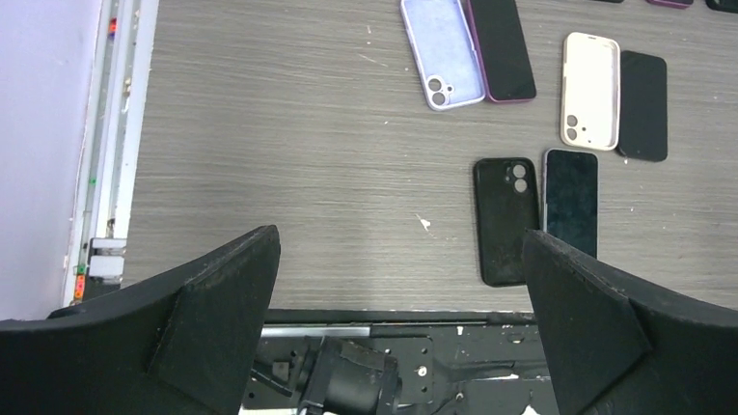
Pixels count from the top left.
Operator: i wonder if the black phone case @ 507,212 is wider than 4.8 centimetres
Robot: yes
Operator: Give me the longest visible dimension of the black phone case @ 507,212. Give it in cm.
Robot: 15.1 centimetres
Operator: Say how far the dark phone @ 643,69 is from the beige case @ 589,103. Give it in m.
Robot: 0.096 metres
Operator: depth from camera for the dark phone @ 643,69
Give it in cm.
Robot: 55.5 centimetres
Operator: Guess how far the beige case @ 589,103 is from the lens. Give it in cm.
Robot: 53.8 centimetres
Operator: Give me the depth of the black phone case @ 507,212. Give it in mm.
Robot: 502 millimetres
